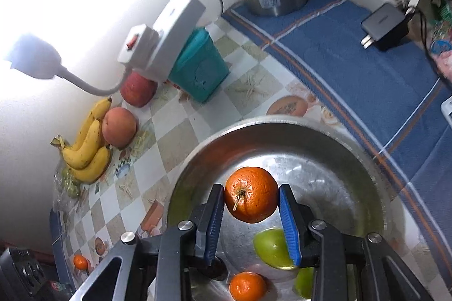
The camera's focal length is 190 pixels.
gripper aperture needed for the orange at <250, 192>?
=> About 32 millimeters across.
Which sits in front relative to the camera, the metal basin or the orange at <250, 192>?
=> The closer one is the orange.
